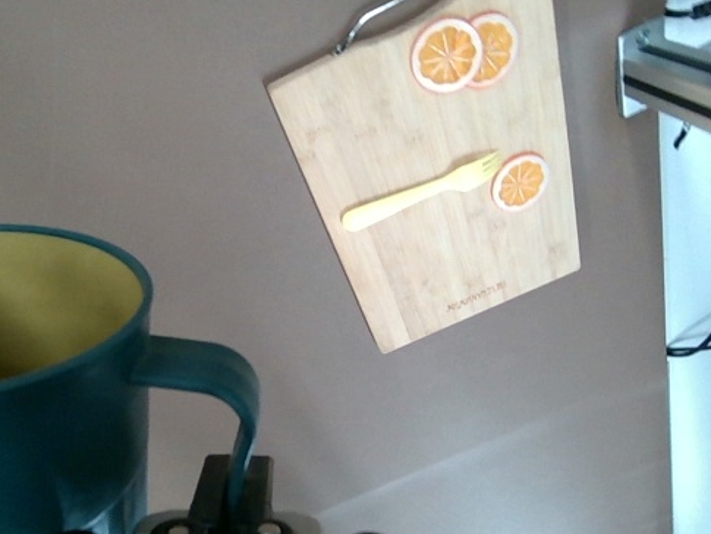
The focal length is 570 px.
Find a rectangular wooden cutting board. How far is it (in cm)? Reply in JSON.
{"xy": [371, 135], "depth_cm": 49.6}
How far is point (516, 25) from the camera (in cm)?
46.1
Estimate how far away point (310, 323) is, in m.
0.63
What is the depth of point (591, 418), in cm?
81.2
